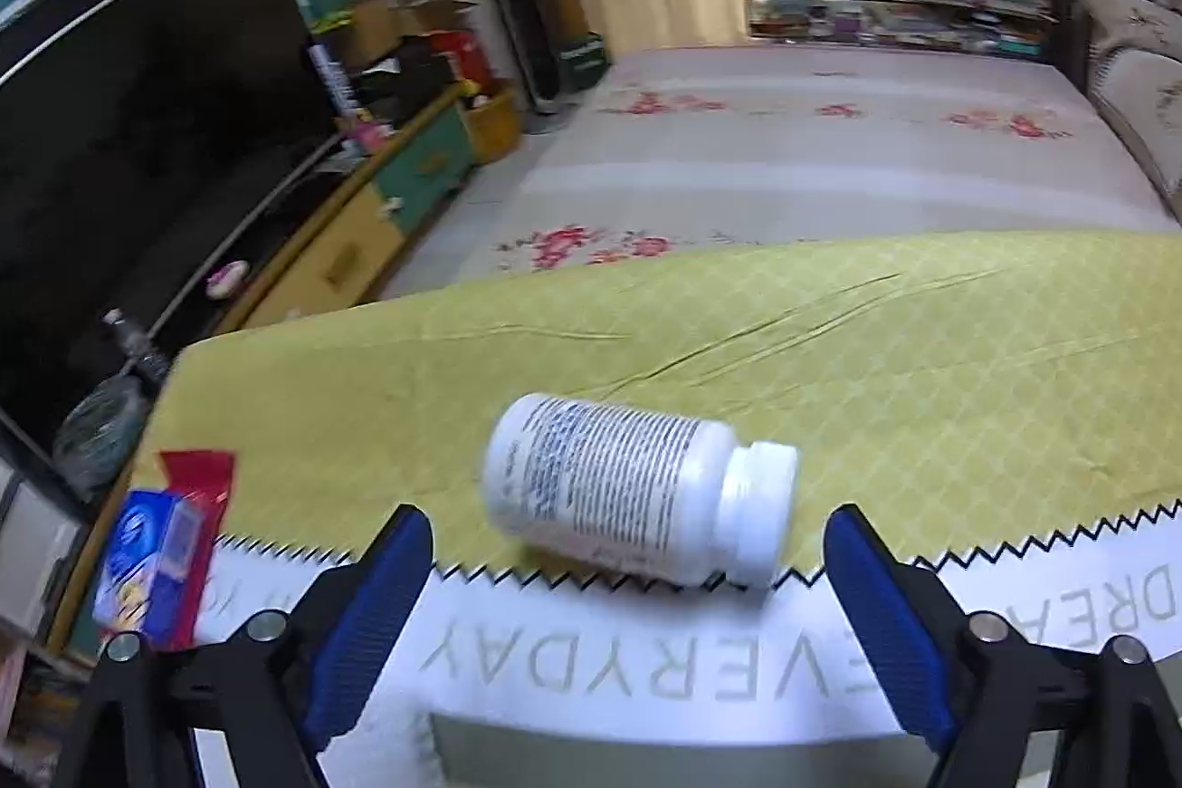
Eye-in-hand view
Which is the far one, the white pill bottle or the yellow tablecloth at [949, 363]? yellow tablecloth
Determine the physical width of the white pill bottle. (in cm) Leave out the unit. 4.6
